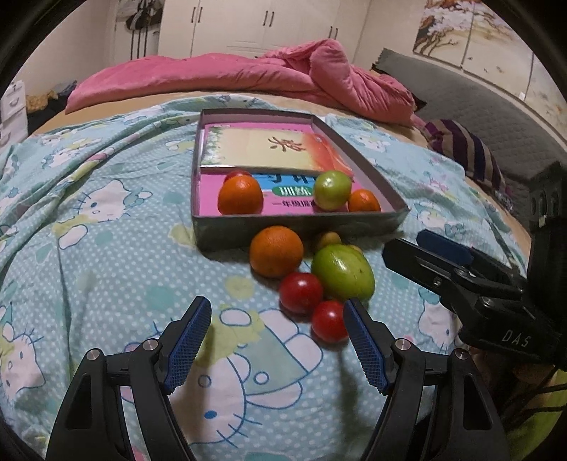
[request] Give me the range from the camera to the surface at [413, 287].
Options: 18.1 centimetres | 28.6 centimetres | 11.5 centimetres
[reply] 18.1 centimetres
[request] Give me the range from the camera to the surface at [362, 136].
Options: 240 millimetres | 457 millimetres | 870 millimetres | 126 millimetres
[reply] 457 millimetres
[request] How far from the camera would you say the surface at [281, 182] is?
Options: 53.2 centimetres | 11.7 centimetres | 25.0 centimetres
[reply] 25.0 centimetres
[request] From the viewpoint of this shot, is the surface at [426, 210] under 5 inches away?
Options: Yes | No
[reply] No
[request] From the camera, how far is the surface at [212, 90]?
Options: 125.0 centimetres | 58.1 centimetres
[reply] 58.1 centimetres
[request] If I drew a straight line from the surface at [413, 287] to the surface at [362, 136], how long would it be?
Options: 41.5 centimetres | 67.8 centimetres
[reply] 41.5 centimetres
